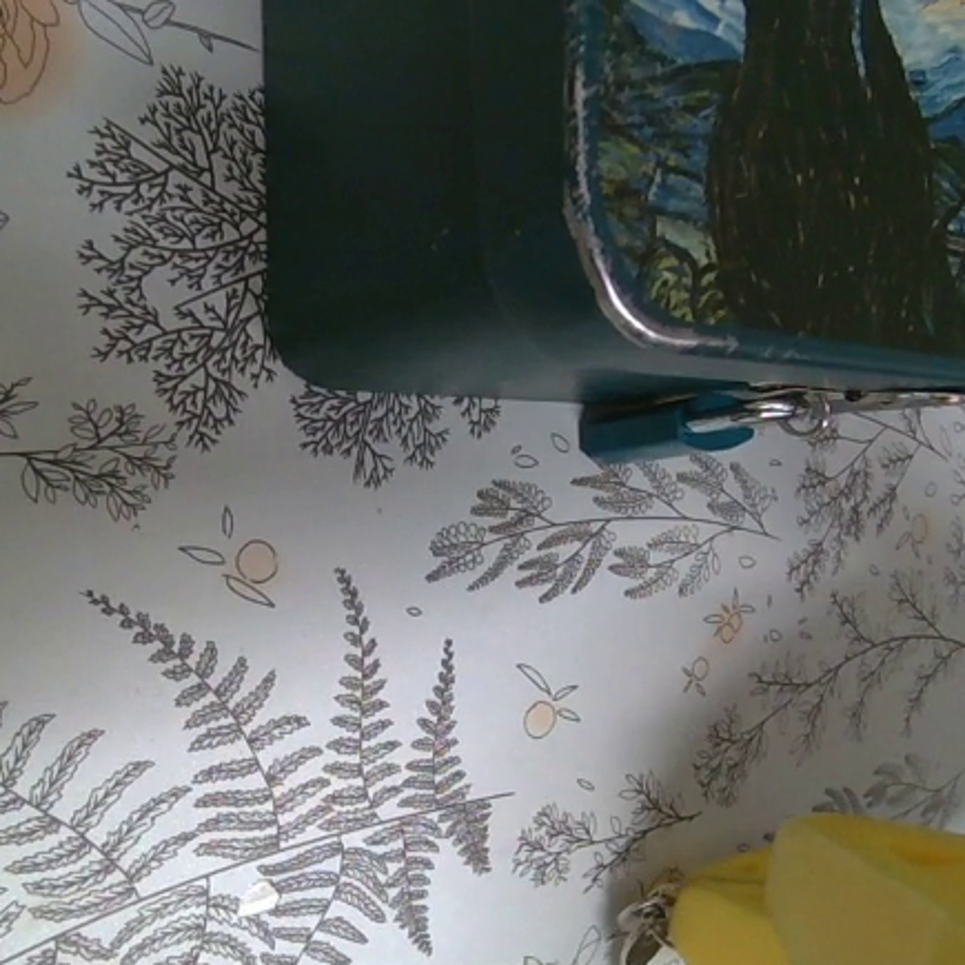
If you faced the camera, which of your ears, left or right, would be farther from the padlock at pixel x=666, y=422?
right
Is less or more of the small metal key at pixel x=642, y=941 found on the photo's left half than on its right half?
less
The Starry Night box at pixel x=779, y=178 should sit in the middle of the final image. Trimming is not allowed, only adding canvas: which side, left or right?
right
